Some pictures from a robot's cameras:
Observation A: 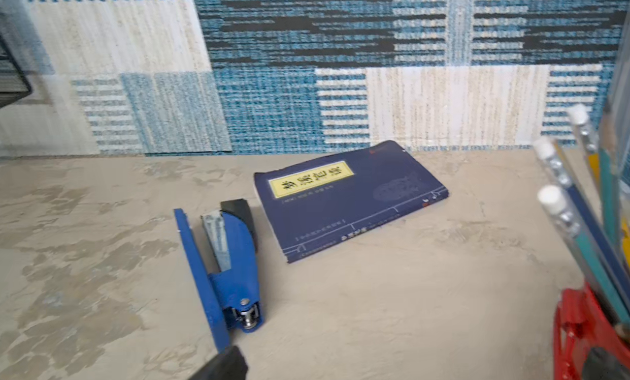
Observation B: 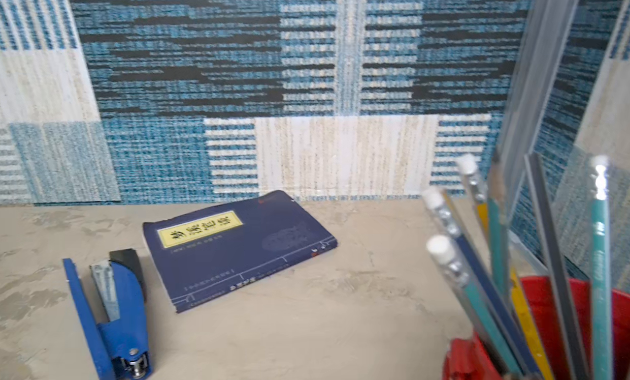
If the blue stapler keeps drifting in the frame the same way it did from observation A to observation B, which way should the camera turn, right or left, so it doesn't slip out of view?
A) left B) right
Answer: A)
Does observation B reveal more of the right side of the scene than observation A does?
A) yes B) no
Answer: A)
